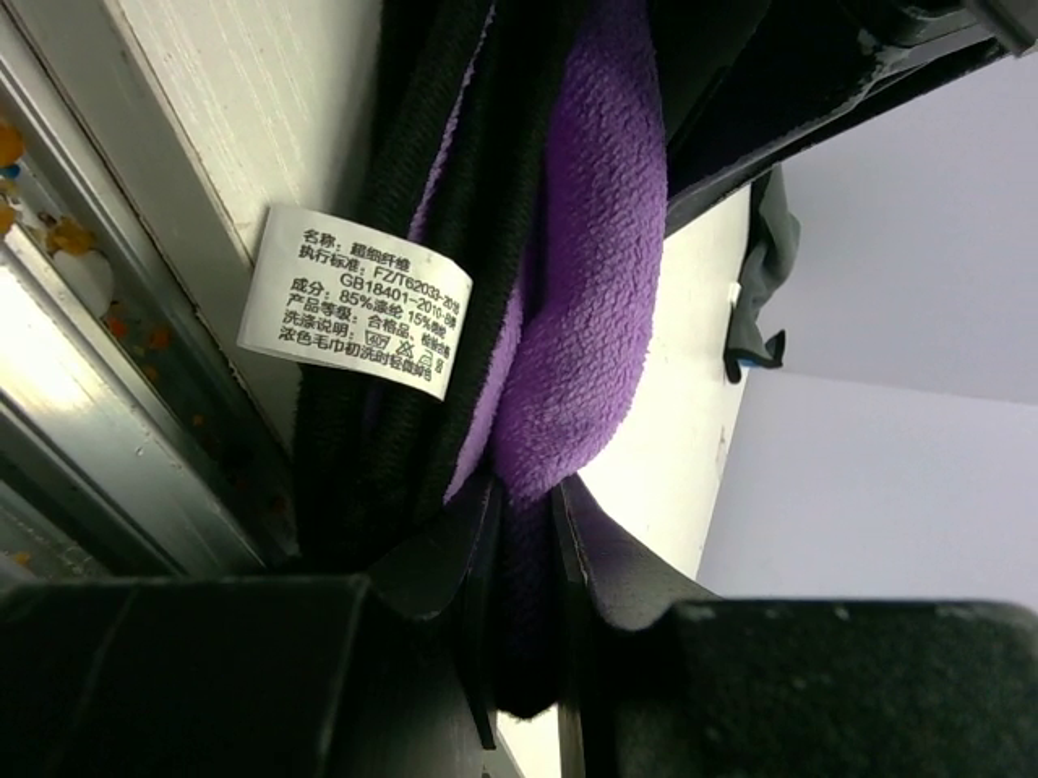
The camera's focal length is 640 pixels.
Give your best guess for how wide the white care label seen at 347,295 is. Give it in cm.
Probably around 2.1 cm.
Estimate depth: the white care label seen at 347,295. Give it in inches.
Close to 3.7 in.
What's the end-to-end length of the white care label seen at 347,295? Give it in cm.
Around 3.3 cm long.
